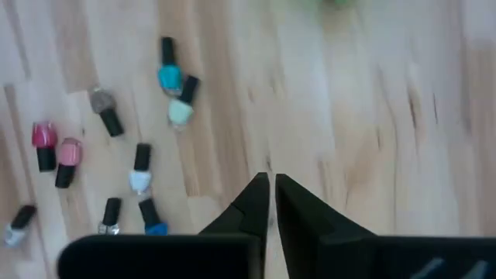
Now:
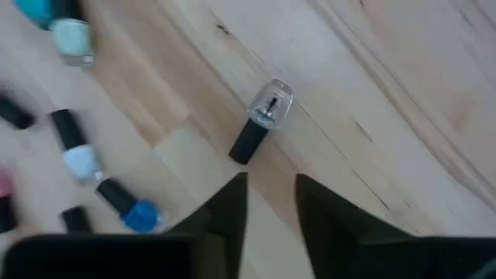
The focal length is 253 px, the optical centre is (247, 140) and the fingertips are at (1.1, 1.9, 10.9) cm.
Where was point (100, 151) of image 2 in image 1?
[153, 181]
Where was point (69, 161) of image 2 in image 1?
[132, 177]
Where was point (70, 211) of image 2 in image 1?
[114, 200]
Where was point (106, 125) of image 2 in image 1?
[166, 168]
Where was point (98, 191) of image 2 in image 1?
[139, 206]
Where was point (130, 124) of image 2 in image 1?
[181, 174]
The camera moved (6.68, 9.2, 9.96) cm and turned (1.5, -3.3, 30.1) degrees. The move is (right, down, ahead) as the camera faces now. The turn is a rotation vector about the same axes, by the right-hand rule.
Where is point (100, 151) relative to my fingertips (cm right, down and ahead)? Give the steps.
Match in image 1: (153, 181)
Lens distortion: small
Corrected for the turn = (153, 181) rotated by (-1.5, 3.3, -30.1) degrees = (202, 224)
Shift in x = 202 - 100 = 102 px
Pixels from centre = 202 - 247 = -45 px
Depth = (focal length × move right - pixels from centre × move ahead) / shift = (253 × 6.68 - (-45) × 9.96) / 102 = (1690.04 - (-448.2)) / 102 = 2138.24 / 102 = 21.0 cm
Right of the camera = (x - centre x) × depth / focal length = (100 - 247) × 21.0 / 253 = -12.2 cm
Down from the camera = (y - centre y) × depth / focal length = (151 - 140) × 21.0 / 253 = 0.9 cm
Offset = (right, down, depth) - fingertips = (-12.2, 0.9, 21.0) - (1.1, 1.9, 10.9) = (-13.3, -1.0, 10.1) cm
Between the fingers? no
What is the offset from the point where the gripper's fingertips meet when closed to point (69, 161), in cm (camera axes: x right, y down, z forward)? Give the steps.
Match in image 1: (132, 177)
Lens distortion: small
Corrected for the turn = (132, 177) rotated by (-1.5, 3.3, -30.1) degrees = (183, 231)
Shift in x = 183 - 69 = 114 px
Pixels from centre = 183 - 247 = -64 px
Depth = (focal length × move right - pixels from centre × move ahead) / shift = (253 × 6.68 - (-64) × 9.96) / 114 = (1690.04 - (-637.44)) / 114 = 2327.48 / 114 = 20.4 cm
Right of the camera = (x - centre x) × depth / focal length = (69 - 247) × 20.4 / 253 = -14.4 cm
Down from the camera = (y - centre y) × depth / focal length = (161 - 140) × 20.4 / 253 = 1.7 cm
Offset = (right, down, depth) - fingertips = (-14.4, 1.7, 20.4) - (1.1, 1.9, 10.9) = (-15.5, -0.2, 9.5) cm
Between the fingers? no
